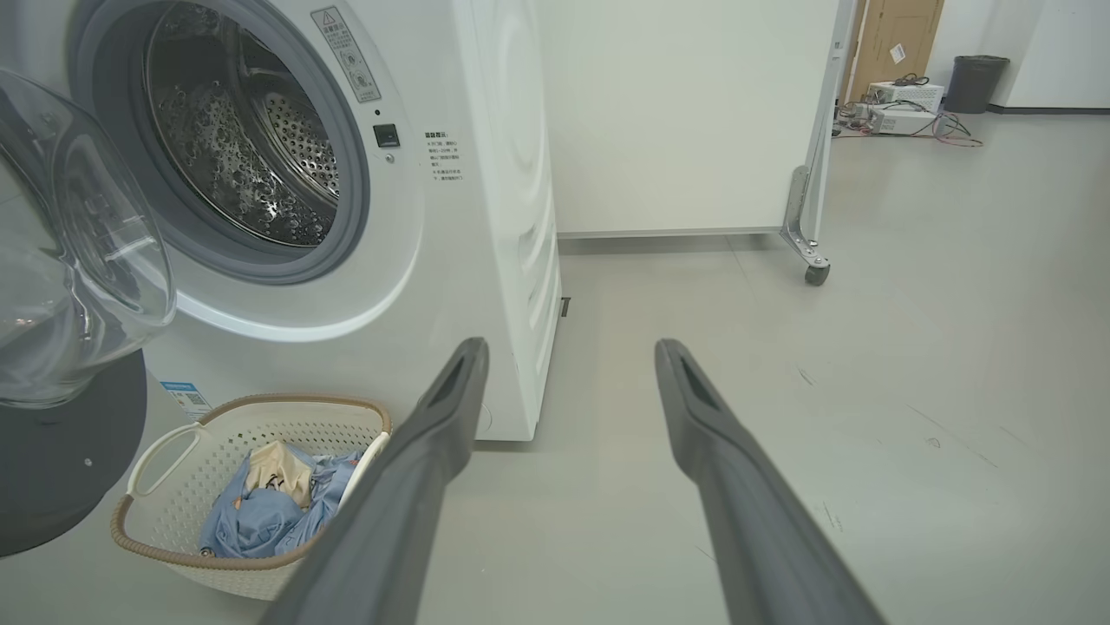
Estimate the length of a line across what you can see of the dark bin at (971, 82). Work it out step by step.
True span ~ 21.2 cm
Opposite edges: (951, 78), (994, 88)
Span in pixels = sqrt((994 - 951)**2 + (88 - 78)**2) = 44 px
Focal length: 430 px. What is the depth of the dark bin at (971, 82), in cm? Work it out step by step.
Depth = focal length * true span / span in pixels = 430 * 21.2 / 44 = 207.2 cm
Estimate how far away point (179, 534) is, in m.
0.489
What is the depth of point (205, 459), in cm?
53.5
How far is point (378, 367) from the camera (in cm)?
53.5
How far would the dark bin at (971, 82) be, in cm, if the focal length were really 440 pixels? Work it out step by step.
Depth = focal length * true span / span in pixels = 440 * 21.2 / 44 = 212.0 cm
